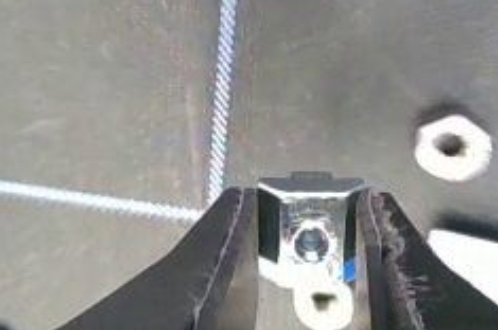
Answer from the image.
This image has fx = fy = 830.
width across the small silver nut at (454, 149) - 1.6 centimeters
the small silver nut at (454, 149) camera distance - 17.6 centimeters
